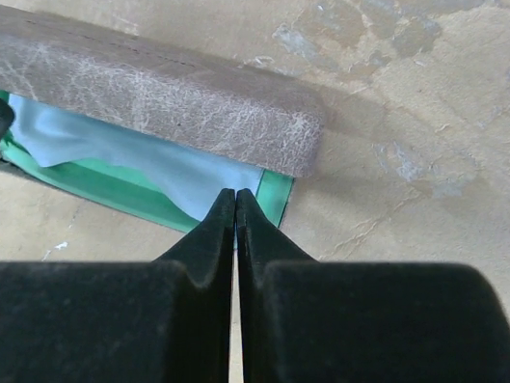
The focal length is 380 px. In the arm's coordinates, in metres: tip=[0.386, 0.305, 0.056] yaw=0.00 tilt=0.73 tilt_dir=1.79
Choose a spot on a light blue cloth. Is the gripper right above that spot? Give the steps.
Light blue cloth: at (57, 136)
Spot straight below the gripper: (250, 175)
Error right in the image ≈ -0.099 m
Error up in the image ≈ 0.018 m
Image right, in the arm's axes = (cos(yaw), sin(yaw)) = (cos(0.00), sin(0.00)) = (1.000, 0.000)
Image up, in the arm's axes = (-sin(yaw), cos(yaw)) = (0.000, 1.000)
Move = error right × image right + error up × image up = -0.099 × (1.000, 0.000) + 0.018 × (0.000, 1.000) = (-0.099, 0.018) m
Target = tip + move = (0.386, 0.305) + (-0.099, 0.018) = (0.287, 0.323) m
Distance to move = √((-0.099)² + 0.018²) = 0.101 m
Lined up (within 0.02 m)? 0.101 ≥ 0.02, so no
